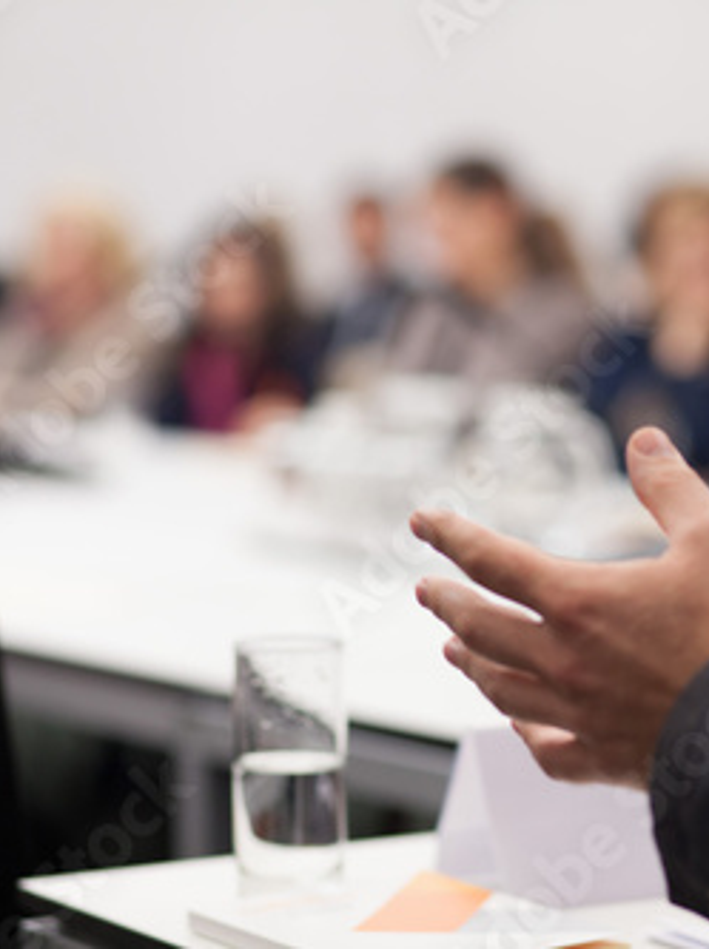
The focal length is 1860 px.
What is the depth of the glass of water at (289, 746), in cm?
106.8
